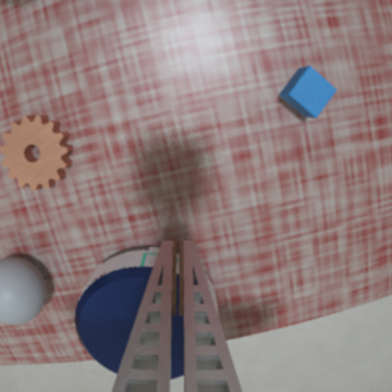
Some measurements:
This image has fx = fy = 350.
tool tip to the can along axis: 12 mm
forward end effector travel left to the gear: 61 mm
axial distance tip to the ball: 13 mm
side shift to align with the can: Left by 31 mm
the cube distance along gripper axis: 60 mm
